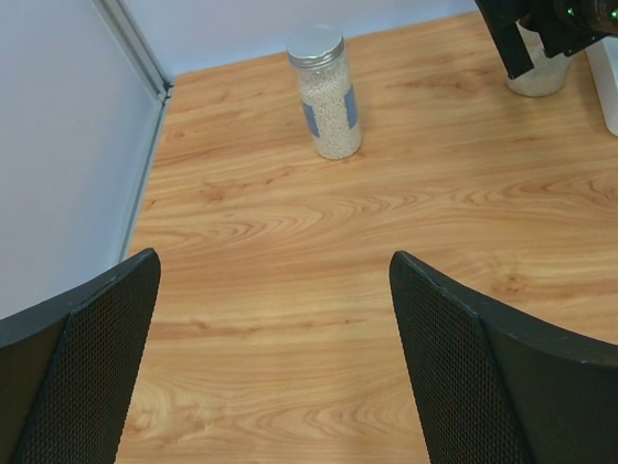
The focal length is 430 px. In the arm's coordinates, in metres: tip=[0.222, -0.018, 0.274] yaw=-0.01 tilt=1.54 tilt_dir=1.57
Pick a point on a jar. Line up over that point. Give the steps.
Jar: pixel (318, 58)
Going straight down, the gripper lands at: (366, 423)
Error right in the picture ≈ 0.008 m, ignoring height (the point only appears left of the landing spot because of the viewpoint)
Error up in the picture ≈ 0.291 m
Picture right, in the arm's axes = (cos(yaw), sin(yaw)) = (cos(-0.01), sin(-0.01)) = (1.000, -0.010)
Picture up, in the arm's axes = (-sin(yaw), cos(yaw)) = (0.010, 1.000)
Move = error right · picture right + error up · picture up = 0.008 · (1.000, -0.010) + 0.291 · (0.010, 1.000) = (0.011, 0.291) m
Target = tip + move = (0.222, -0.018) + (0.011, 0.291) = (0.233, 0.273) m
Length of the move = √(0.011² + 0.291²) = 0.291 m
Lined up to begin with (within 0.02 m)? 0.291 ≥ 0.02, so no
